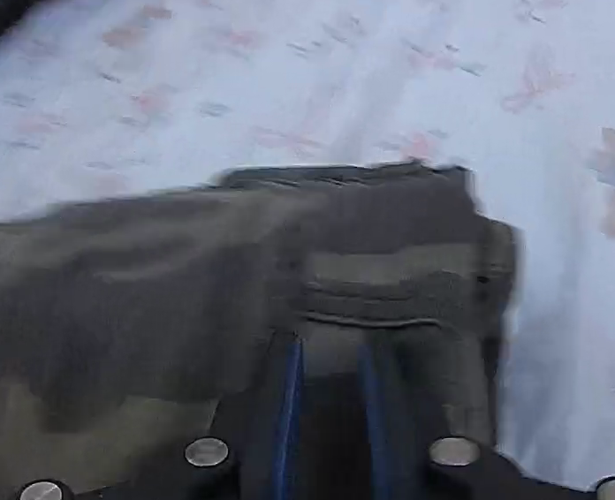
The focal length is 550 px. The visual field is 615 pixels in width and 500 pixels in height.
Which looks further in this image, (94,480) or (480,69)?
(480,69)

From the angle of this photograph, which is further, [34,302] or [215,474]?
[34,302]

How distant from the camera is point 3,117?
14.45 inches

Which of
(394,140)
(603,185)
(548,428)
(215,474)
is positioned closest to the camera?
(215,474)

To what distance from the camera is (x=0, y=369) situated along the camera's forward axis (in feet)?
0.438

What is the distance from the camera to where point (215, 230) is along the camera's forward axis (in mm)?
158

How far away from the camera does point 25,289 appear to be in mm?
150

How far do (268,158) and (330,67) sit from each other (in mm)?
89

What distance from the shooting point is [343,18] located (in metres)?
0.372

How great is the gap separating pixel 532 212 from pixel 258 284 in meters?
0.149

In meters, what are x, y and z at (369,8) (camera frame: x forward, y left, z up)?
(0.374, -0.045, 0.178)

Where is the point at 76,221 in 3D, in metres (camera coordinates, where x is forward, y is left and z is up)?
(0.178, 0.081, 0.009)

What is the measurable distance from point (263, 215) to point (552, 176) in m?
0.156

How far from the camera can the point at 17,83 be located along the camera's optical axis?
397 millimetres

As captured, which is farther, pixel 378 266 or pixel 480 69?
pixel 480 69

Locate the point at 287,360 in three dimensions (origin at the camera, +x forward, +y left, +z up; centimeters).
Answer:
(9.8, 0.4, -2.0)

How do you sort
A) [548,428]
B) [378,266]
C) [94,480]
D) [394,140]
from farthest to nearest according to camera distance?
[394,140] → [548,428] → [378,266] → [94,480]

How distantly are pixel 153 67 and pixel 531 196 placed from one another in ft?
0.910

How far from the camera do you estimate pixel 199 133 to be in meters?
0.313

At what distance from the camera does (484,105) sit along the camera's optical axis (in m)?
0.284

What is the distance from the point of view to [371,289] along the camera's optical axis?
0.132 meters

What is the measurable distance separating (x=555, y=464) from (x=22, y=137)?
0.375 metres
